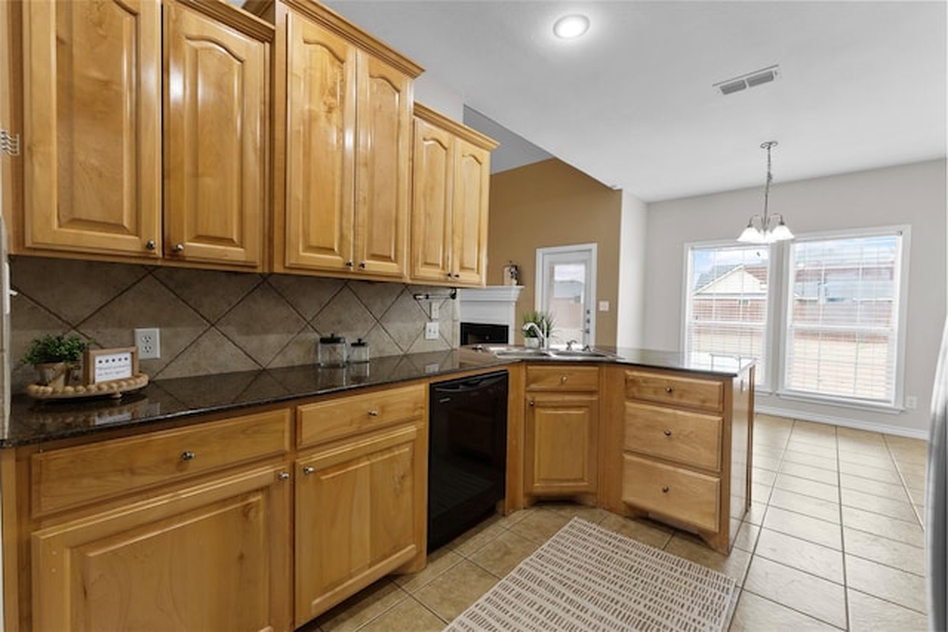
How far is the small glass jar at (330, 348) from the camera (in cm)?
201.6
